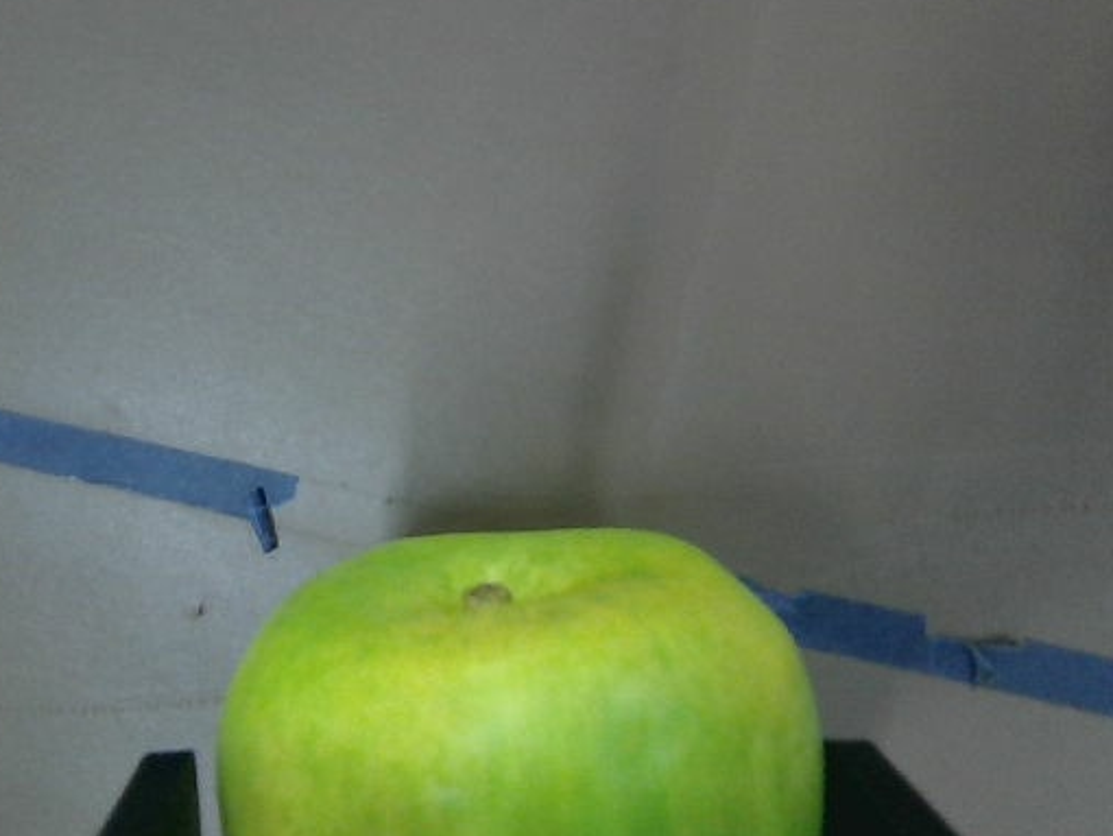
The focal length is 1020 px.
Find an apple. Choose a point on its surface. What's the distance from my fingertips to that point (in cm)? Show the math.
Where the fingertips would meet: pixel (500, 769), depth ≈ 16.0 cm
Apple: pixel (520, 730), depth ≈ 12.5 cm
Ahead = object depth - fingertip depth = 12.5 - 16.0 = -3.5 cm
Right of the fingertips ≈ 0.0 cm
Down from the fingertips ≈ -1.7 cm
Distance = sqrt(ahead^2 + right^2 + down^2) = sqrt((-3.5)^2 + 0.0^2 + (-1.7)^2) = 3.9 cm
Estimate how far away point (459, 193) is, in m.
0.171
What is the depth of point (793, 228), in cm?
16.4
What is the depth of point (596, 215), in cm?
16.8
